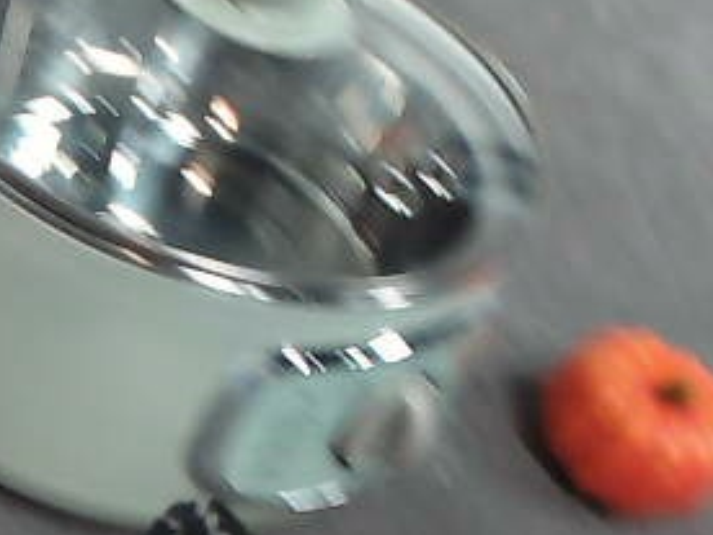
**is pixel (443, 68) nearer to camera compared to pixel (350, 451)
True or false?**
False

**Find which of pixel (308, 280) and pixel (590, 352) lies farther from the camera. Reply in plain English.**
It would be pixel (590, 352).

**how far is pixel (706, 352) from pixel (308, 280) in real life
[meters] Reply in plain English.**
0.365 m or so.

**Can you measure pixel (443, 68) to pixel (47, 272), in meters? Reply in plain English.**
Looks like 0.224 m.

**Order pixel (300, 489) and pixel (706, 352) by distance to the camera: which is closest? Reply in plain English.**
Closer: pixel (300, 489)

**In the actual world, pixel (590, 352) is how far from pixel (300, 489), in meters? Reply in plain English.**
Estimated: 0.186 m.

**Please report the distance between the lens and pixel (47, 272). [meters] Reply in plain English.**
Its depth is about 0.330 m.

